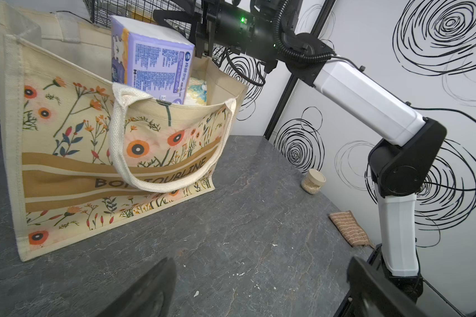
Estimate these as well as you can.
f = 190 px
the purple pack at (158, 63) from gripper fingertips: 285 mm.
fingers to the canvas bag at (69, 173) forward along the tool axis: 170 mm.
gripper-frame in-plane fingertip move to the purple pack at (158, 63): Left 147 mm / up 80 mm.
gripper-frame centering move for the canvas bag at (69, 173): Left 279 mm / down 53 mm.
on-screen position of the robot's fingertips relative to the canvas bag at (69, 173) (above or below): Below.
